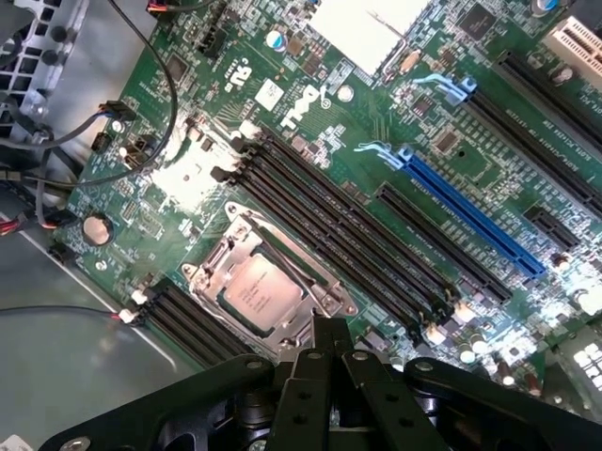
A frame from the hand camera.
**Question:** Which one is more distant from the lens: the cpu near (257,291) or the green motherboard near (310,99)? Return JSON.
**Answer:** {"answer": "cpu"}

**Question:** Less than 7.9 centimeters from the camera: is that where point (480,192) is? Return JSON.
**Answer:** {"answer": false}

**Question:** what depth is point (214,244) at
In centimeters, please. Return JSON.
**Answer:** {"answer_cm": 23.8}

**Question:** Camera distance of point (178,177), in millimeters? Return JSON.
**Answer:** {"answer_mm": 231}

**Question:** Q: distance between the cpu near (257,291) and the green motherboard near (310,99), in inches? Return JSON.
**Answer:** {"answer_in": 4.7}

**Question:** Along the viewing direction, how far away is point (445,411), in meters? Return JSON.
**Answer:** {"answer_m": 0.096}

